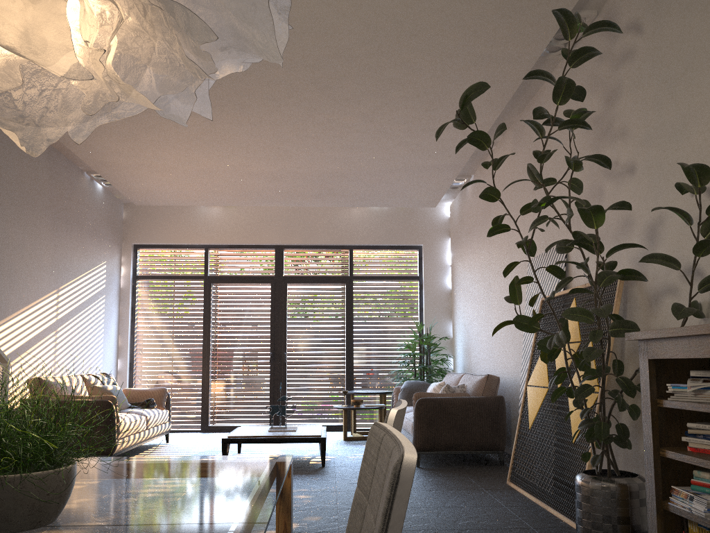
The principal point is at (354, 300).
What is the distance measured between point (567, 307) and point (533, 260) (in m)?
1.11

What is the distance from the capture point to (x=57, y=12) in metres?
1.14

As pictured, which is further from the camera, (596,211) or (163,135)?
(163,135)

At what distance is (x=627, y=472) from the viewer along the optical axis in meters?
3.60

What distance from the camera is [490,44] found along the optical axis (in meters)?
4.65

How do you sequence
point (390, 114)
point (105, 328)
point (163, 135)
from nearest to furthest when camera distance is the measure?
point (390, 114) → point (163, 135) → point (105, 328)

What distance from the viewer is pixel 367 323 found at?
9.75 meters

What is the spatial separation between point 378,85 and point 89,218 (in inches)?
189

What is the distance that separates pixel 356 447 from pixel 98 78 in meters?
6.61

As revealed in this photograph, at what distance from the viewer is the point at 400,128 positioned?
247 inches

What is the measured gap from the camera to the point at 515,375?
640 cm

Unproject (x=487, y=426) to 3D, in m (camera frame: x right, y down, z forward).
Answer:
(1.32, 1.26, 6.13)

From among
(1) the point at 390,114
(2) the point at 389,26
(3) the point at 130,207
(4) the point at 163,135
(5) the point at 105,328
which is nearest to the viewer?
(2) the point at 389,26

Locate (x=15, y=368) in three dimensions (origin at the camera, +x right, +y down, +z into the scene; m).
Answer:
(-3.46, 0.70, 6.26)

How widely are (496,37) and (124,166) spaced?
15.9 feet

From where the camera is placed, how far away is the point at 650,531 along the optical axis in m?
2.94

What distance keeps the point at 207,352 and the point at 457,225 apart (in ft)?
14.1

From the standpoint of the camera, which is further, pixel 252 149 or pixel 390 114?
pixel 252 149

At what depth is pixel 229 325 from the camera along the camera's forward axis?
380 inches

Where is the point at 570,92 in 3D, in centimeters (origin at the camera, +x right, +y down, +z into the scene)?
(126, -121, 357)

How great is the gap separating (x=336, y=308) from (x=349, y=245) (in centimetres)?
102

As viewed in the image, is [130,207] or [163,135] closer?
[163,135]

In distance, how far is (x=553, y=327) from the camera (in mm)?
4998
